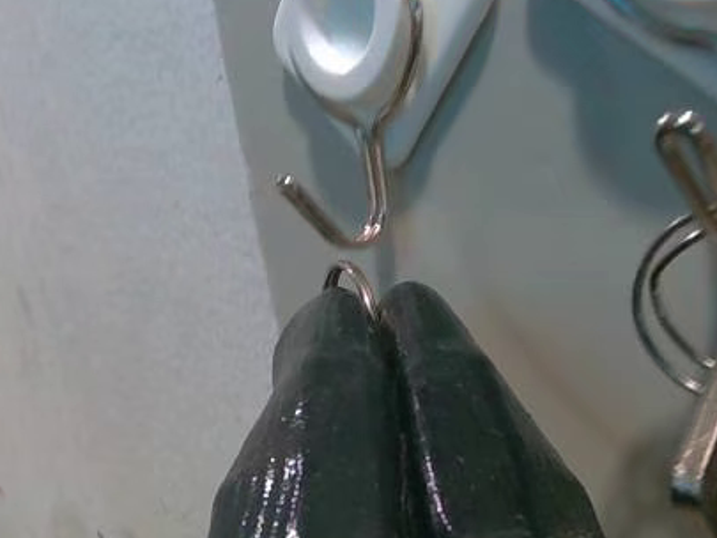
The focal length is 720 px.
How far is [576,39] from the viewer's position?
92 millimetres

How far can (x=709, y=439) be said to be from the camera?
0.223ft

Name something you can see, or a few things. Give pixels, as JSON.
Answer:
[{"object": "key ring", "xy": [354, 278]}]

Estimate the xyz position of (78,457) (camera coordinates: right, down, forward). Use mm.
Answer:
(-135, 91, 336)

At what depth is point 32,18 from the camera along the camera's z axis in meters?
0.263

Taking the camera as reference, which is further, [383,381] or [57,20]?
[57,20]

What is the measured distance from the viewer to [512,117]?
0.102 meters

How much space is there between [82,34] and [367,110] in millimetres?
151

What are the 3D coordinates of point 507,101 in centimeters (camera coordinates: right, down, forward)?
(2.1, -2.4, 10.3)

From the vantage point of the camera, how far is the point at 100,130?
22.8cm

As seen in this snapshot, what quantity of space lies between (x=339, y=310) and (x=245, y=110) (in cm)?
8.5

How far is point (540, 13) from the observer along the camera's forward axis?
0.096 m

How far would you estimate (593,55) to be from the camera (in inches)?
3.59

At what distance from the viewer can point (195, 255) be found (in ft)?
0.630

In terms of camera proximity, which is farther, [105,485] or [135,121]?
[105,485]

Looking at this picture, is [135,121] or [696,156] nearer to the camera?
[696,156]

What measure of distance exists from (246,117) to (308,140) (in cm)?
2.6

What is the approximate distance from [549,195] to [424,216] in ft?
0.084
